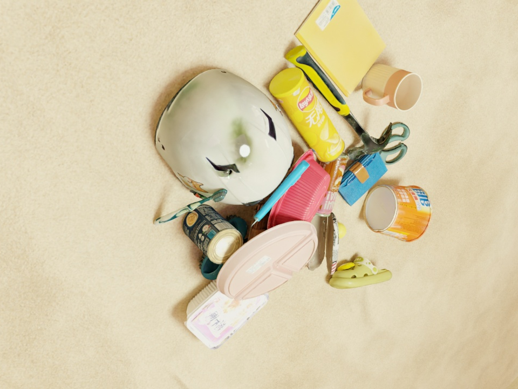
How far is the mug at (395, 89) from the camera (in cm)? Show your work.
Opposite edges: (362, 79), (420, 96)
True size ≈ 13.1 cm
Size in the image = √((420 − 362)² + (96 − 79)²) = 60 px
Focal length ≈ 500 px
Distance = focal length × true size ÷ size in the image = 500 × 13.1 ÷ 60 = 109.2 cm
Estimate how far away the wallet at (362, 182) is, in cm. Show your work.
Opposite edges: (340, 195), (381, 156)
True size ≈ 13.5 cm
Size in the image = √((381 − 340)² + (195 − 156)²) = 57 px
Distance = focal length × true size ÷ size in the image = 500 × 13.5 ÷ 57 = 118.4 cm
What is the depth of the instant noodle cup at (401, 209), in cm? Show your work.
Opposite edges: (363, 213), (431, 213)
True size ≈ 17.4 cm
Size in the image = 431 − 363 = 68 px
Distance = focal length × true size ÷ size in the image = 500 × 17.4 ÷ 68 = 127.9 cm
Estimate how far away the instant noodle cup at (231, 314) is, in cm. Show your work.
Opposite edges: (208, 347), (266, 294)
True size ≈ 17.1 cm
Size in the image = √((266 − 208)² + (347 − 294)²) = 79 px
Distance = focal length × true size ÷ size in the image = 500 × 17.1 ÷ 79 = 108.2 cm
